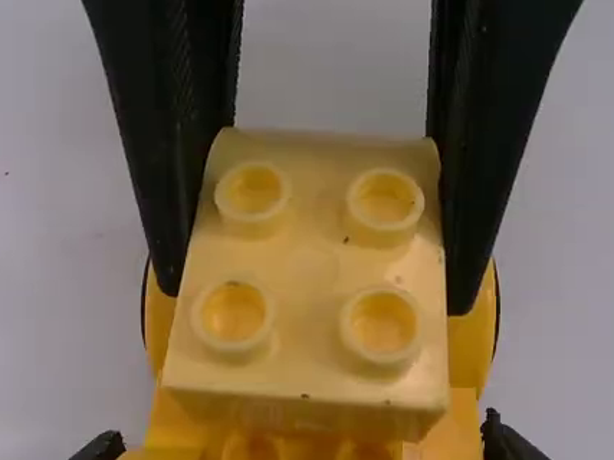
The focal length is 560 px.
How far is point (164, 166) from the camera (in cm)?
7.2
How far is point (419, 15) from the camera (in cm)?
18.1
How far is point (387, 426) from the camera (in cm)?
7.3
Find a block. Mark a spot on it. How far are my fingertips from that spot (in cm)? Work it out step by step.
Where the fingertips would meet: pixel (304, 459), depth ≈ 9.5 cm
Block: pixel (309, 325), depth ≈ 7.0 cm
Forward = object depth - fingertip depth = 7.0 - 9.5 = -2.5 cm
Right of the fingertips ≈ 0.1 cm
Down from the fingertips ≈ -2.6 cm
Total distance = √(forward² + right² + down²) = √((-2.5)² + 0.1² + (-2.6)²) = 3.6 cm
